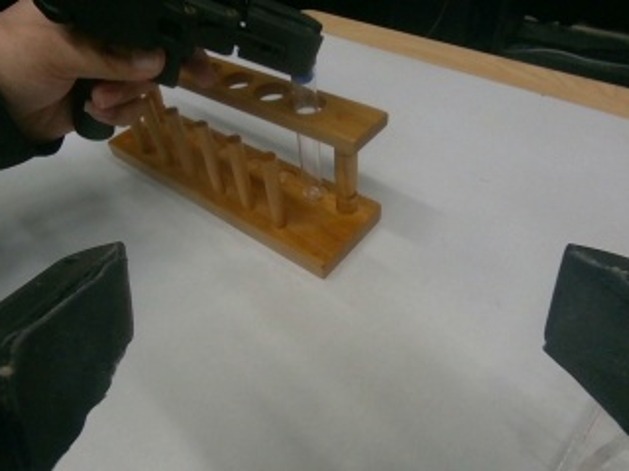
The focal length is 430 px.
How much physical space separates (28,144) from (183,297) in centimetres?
12.8

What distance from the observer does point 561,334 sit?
3.36 inches

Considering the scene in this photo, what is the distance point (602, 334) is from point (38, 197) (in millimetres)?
392

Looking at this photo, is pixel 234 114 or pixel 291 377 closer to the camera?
pixel 291 377

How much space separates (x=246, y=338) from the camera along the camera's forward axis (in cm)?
24.5

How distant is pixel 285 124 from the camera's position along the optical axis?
255mm

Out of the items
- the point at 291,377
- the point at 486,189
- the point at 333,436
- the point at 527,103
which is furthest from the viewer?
the point at 527,103

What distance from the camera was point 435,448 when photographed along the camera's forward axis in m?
0.201

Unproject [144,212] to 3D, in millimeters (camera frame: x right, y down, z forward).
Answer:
(-132, -17, 324)

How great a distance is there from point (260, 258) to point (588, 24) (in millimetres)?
2152

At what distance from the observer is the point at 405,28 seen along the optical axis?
148.8 centimetres

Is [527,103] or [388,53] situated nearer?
[527,103]

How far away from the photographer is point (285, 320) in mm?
252

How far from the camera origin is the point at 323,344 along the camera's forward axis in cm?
24.0

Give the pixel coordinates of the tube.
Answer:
[307, 148]

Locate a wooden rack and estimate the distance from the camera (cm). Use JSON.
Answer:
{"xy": [311, 230], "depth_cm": 28.1}

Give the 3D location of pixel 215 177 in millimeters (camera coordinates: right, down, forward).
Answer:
(-71, -41, 299)

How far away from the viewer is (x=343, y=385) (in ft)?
0.732

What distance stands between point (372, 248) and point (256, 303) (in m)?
0.086
